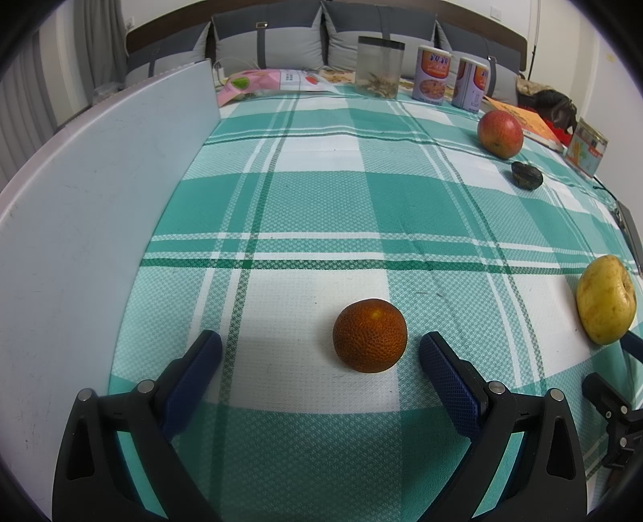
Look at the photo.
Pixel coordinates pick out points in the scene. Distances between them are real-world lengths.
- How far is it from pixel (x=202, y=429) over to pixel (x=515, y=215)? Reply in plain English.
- The Euclidean distance from pixel (x=202, y=429) to pixel (x=515, y=215) measures 10.8 in.
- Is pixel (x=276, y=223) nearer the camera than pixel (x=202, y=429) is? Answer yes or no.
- No.
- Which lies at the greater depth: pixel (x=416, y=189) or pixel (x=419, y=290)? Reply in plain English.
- Seen from the camera, of pixel (x=416, y=189) and pixel (x=419, y=290) the further one is pixel (x=416, y=189).
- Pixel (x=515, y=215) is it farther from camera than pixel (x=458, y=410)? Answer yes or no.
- Yes.
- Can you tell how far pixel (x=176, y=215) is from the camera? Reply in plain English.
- Pixel (x=176, y=215) is at a depth of 6.7 in.
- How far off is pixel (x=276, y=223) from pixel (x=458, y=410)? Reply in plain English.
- The direct distance between pixel (x=458, y=410) and pixel (x=276, y=223) works out to 5.7 in.
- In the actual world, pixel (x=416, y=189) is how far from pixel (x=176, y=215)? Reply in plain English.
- As the crow flies, pixel (x=416, y=189) to pixel (x=176, y=215) is 7.5 in.
